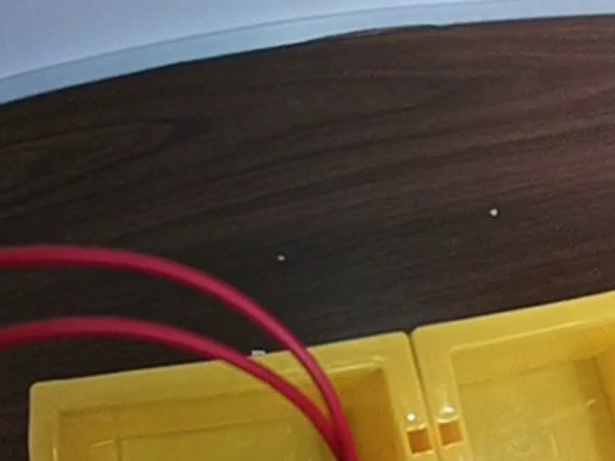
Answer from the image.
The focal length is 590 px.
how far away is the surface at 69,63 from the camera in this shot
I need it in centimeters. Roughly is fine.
33 cm

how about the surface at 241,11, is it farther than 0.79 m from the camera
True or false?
false

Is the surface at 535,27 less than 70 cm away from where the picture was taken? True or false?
true

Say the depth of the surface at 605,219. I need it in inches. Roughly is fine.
12 in

